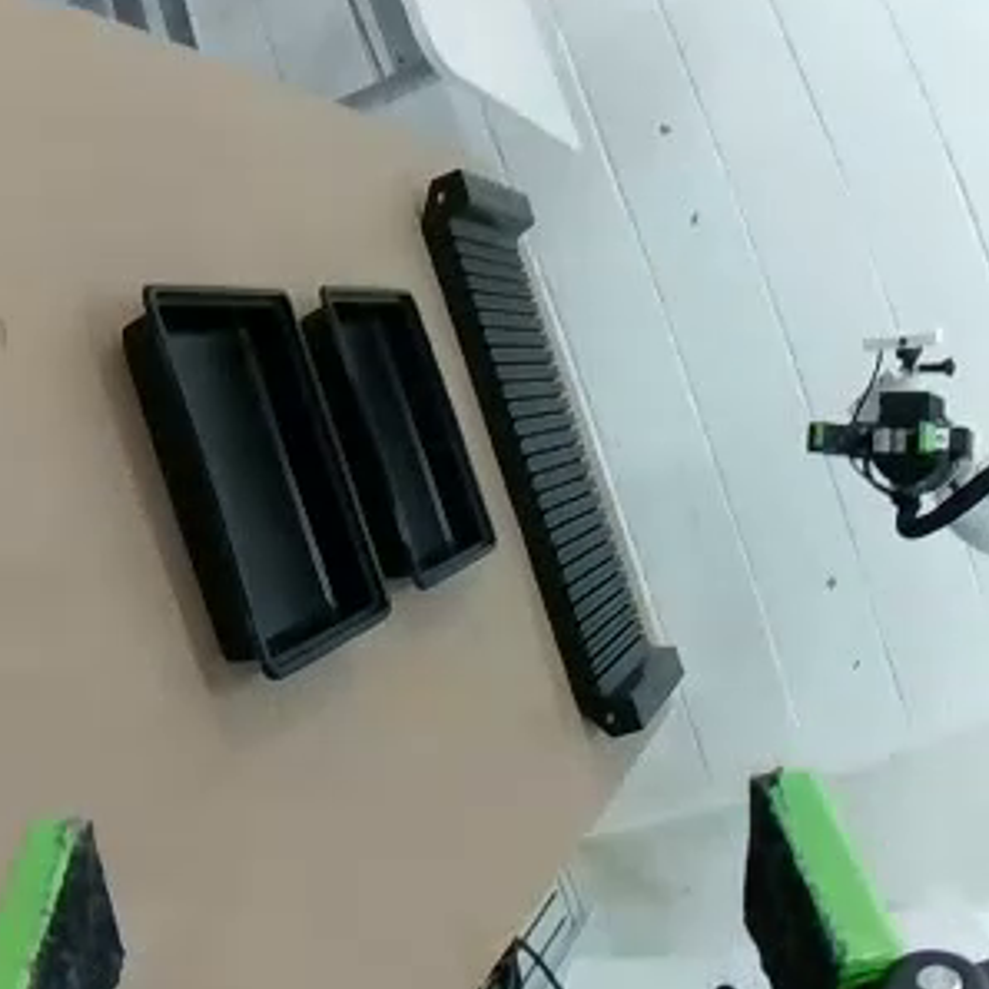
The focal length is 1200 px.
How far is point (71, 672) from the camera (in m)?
0.452
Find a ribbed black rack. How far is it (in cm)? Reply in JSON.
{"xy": [476, 220], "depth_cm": 101.0}
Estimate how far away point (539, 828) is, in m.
0.807
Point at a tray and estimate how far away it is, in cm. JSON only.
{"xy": [224, 383], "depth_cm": 62.0}
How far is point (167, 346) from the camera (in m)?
0.533
